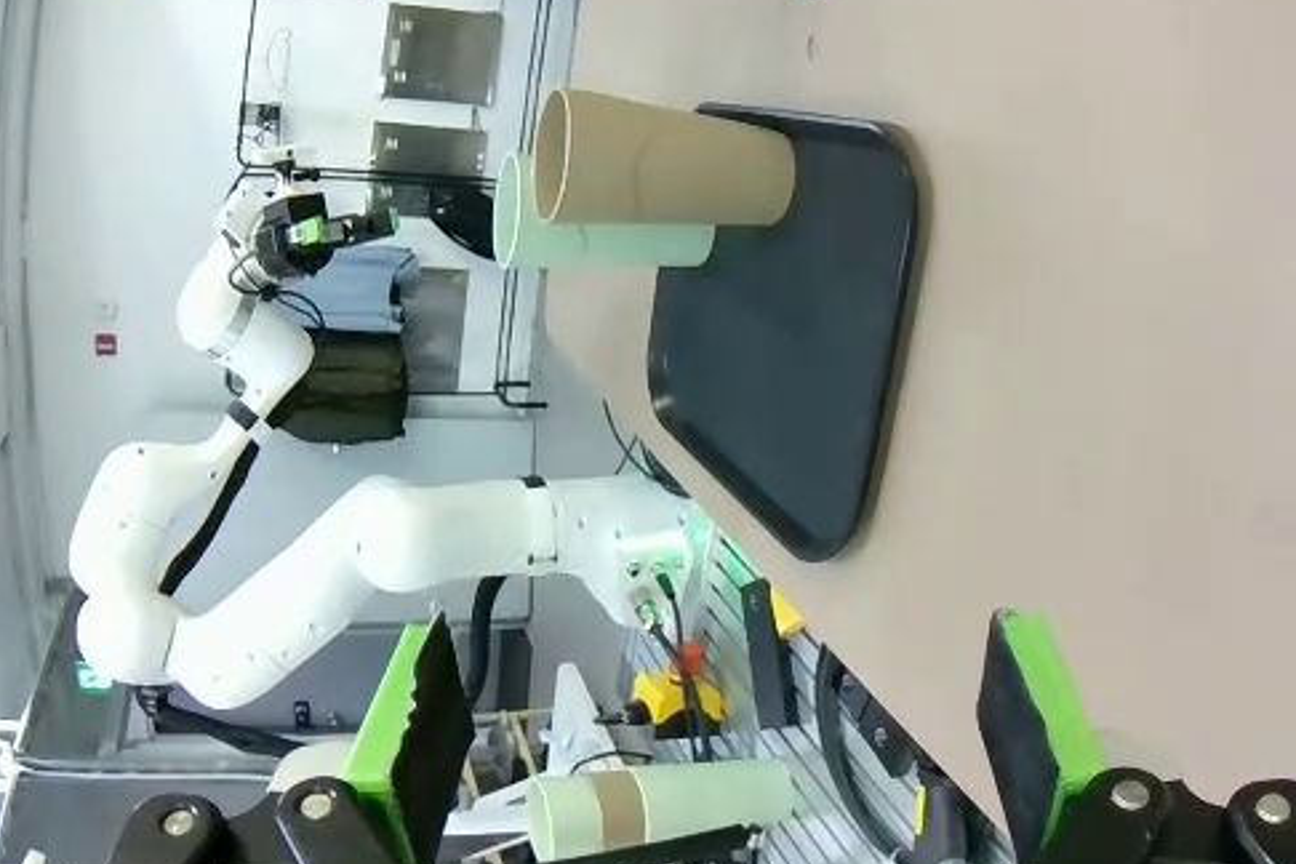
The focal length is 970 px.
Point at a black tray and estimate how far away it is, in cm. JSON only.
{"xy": [772, 358], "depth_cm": 64.9}
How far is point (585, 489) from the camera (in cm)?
109.8
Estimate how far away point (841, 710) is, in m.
0.81
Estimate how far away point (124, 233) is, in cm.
371.9
